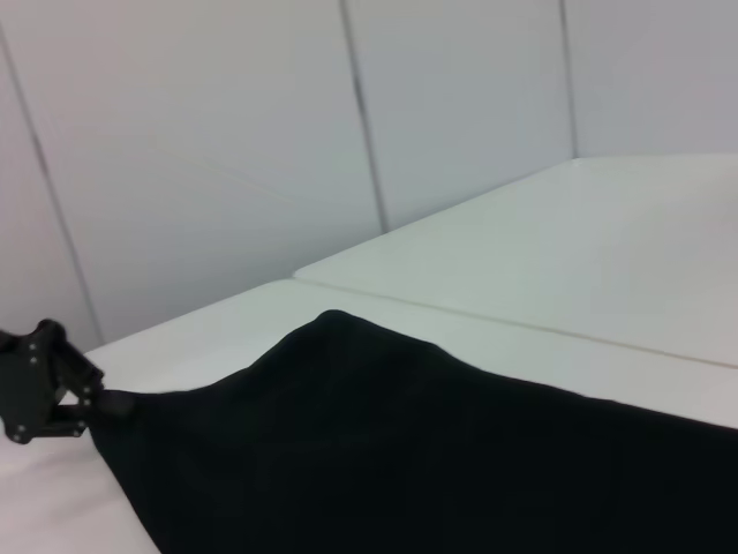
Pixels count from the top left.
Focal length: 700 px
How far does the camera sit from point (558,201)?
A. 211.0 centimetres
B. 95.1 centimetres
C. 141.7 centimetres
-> B.
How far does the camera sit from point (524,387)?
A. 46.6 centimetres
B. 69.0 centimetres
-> A.
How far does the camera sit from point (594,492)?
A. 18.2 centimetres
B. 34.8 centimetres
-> B.
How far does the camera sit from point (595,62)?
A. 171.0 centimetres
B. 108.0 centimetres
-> B.
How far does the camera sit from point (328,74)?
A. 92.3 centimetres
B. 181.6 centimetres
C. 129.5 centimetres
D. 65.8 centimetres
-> A.
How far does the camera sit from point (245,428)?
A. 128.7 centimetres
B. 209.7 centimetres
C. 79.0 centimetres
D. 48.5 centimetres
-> D.
